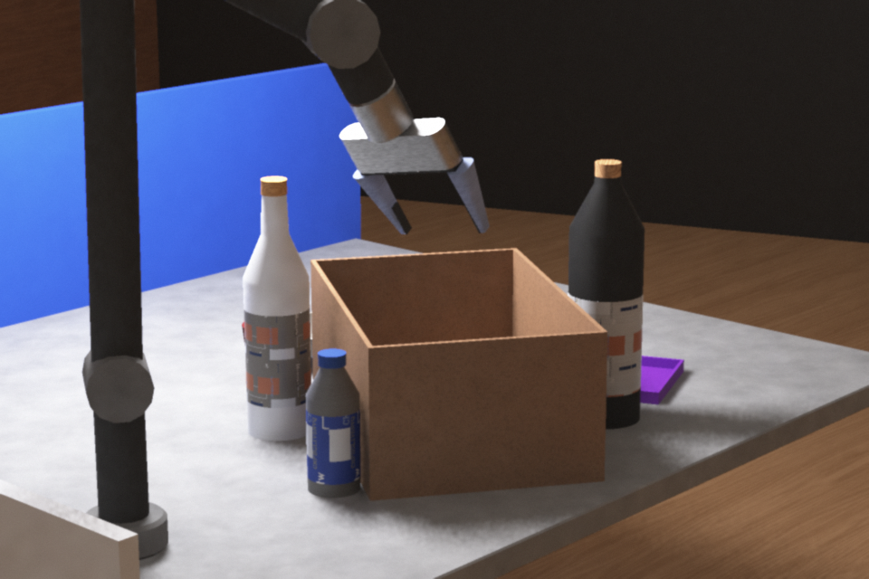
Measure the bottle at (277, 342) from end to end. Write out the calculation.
Real size ~ 30.6 cm
Endpoints: (273, 176), (280, 439)
Size in pixels = sqrt((280 - 273)**2 + (439 - 176)**2) = 263 px
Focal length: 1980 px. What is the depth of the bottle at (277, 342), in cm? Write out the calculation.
Depth = focal length * real size / size in pixels = 1980 * 30.6 / 263 = 230.4 cm
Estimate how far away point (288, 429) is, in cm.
228.8
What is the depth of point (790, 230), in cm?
578.6
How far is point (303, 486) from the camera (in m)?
2.148
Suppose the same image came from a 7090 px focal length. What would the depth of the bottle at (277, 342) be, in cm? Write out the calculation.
Depth = focal length * real size / size in pixels = 7090 * 30.6 / 263 = 824.9 cm
